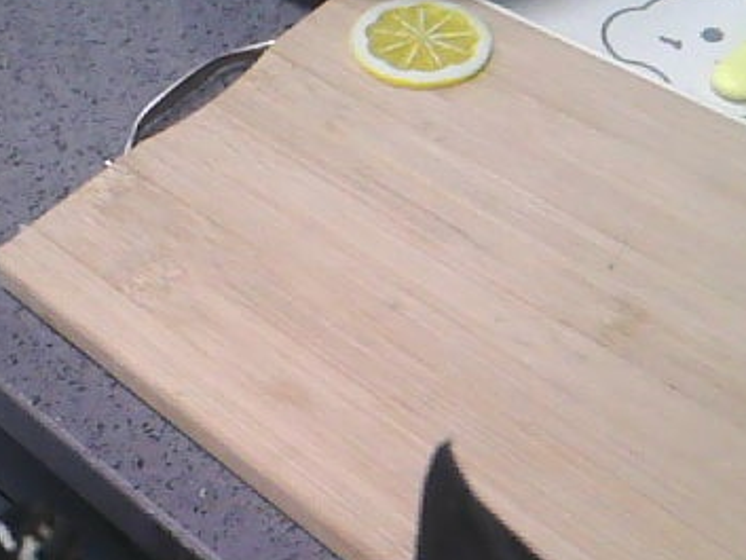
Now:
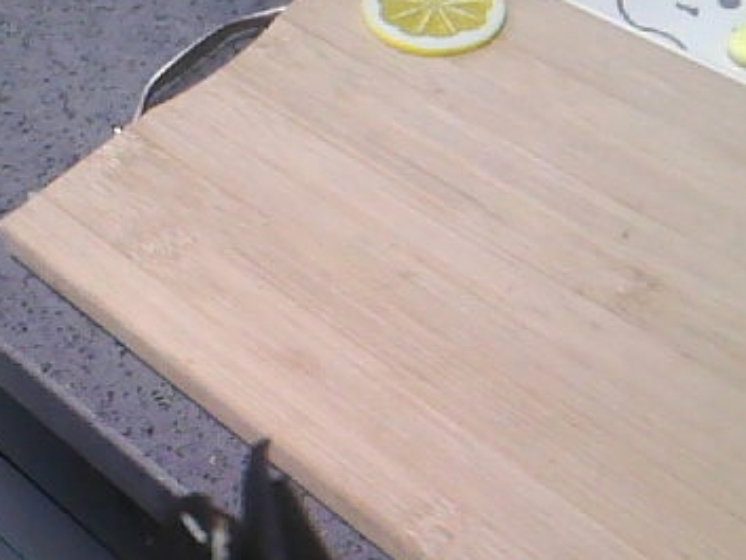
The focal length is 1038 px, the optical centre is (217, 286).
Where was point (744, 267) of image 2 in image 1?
[729, 298]
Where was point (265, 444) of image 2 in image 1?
[254, 477]
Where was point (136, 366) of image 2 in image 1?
[126, 398]
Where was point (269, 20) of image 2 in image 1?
[258, 53]
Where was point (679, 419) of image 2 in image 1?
[666, 450]
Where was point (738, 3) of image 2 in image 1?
[721, 36]
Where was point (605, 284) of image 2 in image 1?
[591, 315]
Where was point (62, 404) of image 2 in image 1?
[52, 437]
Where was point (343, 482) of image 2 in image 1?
[332, 515]
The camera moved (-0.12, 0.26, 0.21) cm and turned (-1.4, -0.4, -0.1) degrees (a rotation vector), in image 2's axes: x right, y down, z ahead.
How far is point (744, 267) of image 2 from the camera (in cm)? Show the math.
Same point in image 1: (729, 298)
Lens distortion: small
Without the rotation = (729, 298) rotated by (1.4, 0.4, 0.1) degrees = (738, 274)
Disparity in y = 274 - 267 = 7 px, too small to triangulate
Depth by eye ≈ 35.1 cm
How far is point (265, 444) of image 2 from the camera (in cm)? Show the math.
Same point in image 1: (254, 477)
Lens distortion: small
Without the rotation = (254, 477) rotated by (1.4, 0.4, 0.1) degrees = (261, 451)
Disparity in y = 451 - 444 = 7 px, too small to triangulate
Depth by eye ≈ 31.8 cm
